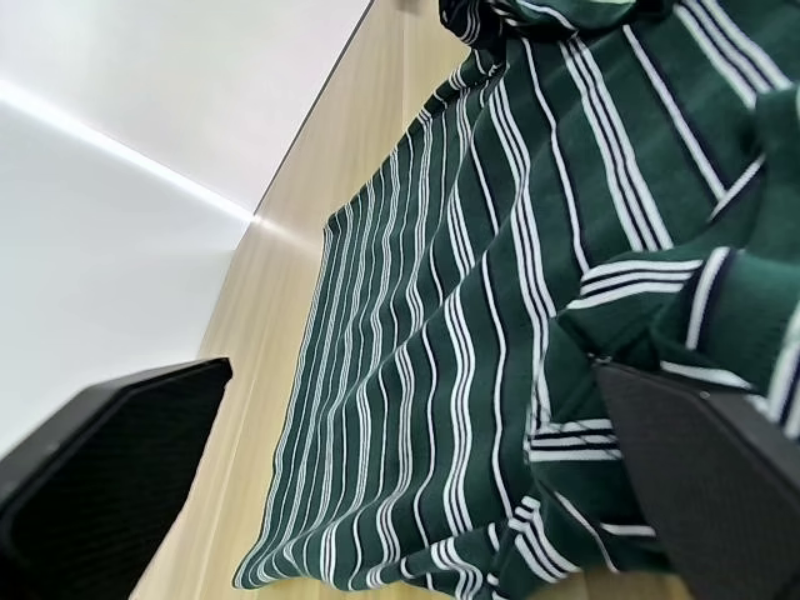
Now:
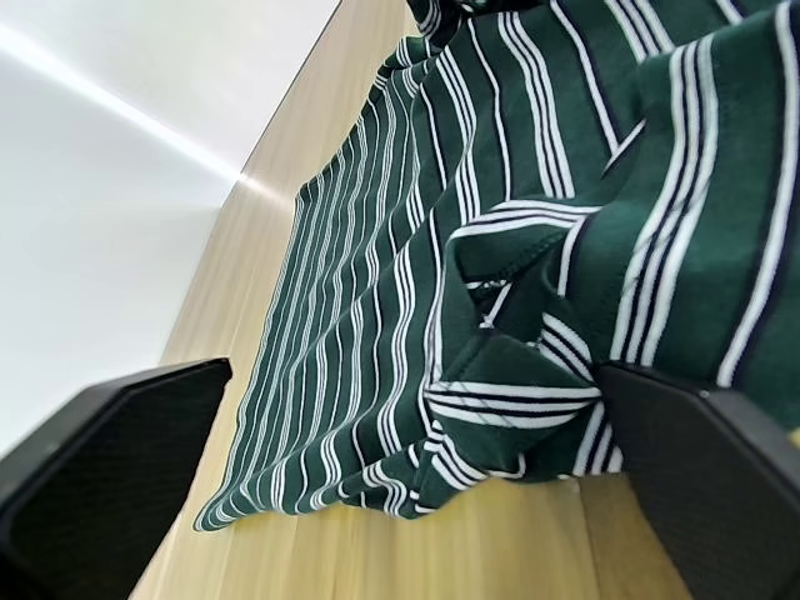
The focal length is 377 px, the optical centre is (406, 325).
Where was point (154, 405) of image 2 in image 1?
on the gripper
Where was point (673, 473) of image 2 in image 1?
on the gripper
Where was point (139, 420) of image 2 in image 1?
on the gripper
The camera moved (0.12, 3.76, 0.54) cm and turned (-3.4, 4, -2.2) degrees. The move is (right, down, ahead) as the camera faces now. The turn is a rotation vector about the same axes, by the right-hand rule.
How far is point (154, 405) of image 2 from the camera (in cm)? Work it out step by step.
Same point in image 1: it moves with the camera, so can't triangulate
Depth ≈ 6.7 cm
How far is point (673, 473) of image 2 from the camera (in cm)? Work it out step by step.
Same point in image 1: it moves with the camera, so can't triangulate
Depth ≈ 6.3 cm
